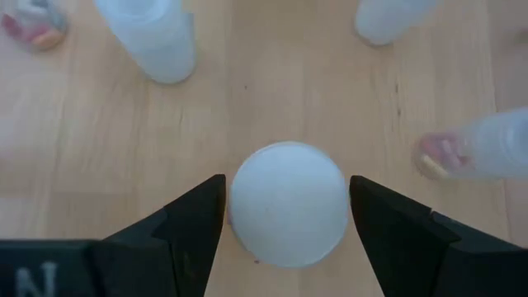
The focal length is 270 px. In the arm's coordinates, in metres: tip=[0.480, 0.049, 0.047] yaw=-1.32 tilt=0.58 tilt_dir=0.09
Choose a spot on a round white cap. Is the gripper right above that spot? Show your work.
Round white cap: pixel (289, 199)
Going straight down, the gripper lands at: (288, 195)
Offset right in the picture ≈ -0.004 m
Offset up in the picture ≈ -0.002 m
Picture right, in the arm's axes = (cos(yaw), sin(yaw)) = (cos(-1.32), sin(-1.32)) = (0.248, -0.969)
Picture up, in the arm's axes = (-sin(yaw), cos(yaw)) = (0.969, 0.248)
Move = offset right × picture right + offset up × picture up = -0.004 × (0.248, -0.969) + (-0.002) × (0.969, 0.248) = (-0.003, 0.003) m
Goal = tip + move = (0.480, 0.049) + (-0.003, 0.003) = (0.477, 0.052) m
Length of the move = √((-0.003)² + 0.003²) = 0.004 m
Lined up (within 0.02 m)? 0.004 < 0.02, so yes
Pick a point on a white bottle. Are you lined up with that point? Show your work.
White bottle: pixel (149, 23)
Going straight down, the gripper lands at: (288, 195)
Offset right in the picture ≈ -0.057 m
Offset up in the picture ≈ 0.065 m
Picture right, in the arm's axes = (cos(yaw), sin(yaw)) = (cos(-1.32), sin(-1.32)) = (0.248, -0.969)
Picture up, in the arm's axes = (-sin(yaw), cos(yaw)) = (0.969, 0.248)
Move = offset right × picture right + offset up × picture up = -0.057 × (0.248, -0.969) + 0.065 × (0.969, 0.248) = (0.049, 0.071) m
Goal = tip + move = (0.480, 0.049) + (0.049, 0.071) = (0.529, 0.120) m
Length of the move = √(0.049² + 0.071²) = 0.086 m
Lined up (within 0.02 m)? 0.086 ≥ 0.02, so no
